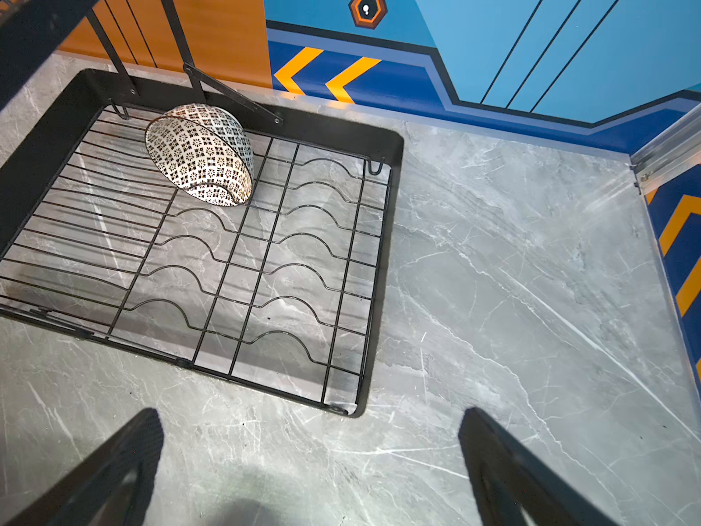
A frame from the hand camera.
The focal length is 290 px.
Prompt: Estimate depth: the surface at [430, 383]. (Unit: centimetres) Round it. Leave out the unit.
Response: 32

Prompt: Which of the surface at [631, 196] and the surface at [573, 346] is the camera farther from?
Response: surface at [631, 196]

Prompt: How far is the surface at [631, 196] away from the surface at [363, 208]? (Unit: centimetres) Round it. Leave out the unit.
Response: 38

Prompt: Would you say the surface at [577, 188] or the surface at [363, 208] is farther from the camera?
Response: surface at [577, 188]

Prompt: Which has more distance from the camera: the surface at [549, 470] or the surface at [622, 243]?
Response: surface at [622, 243]

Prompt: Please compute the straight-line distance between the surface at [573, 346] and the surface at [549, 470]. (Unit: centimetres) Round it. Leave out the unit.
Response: 35

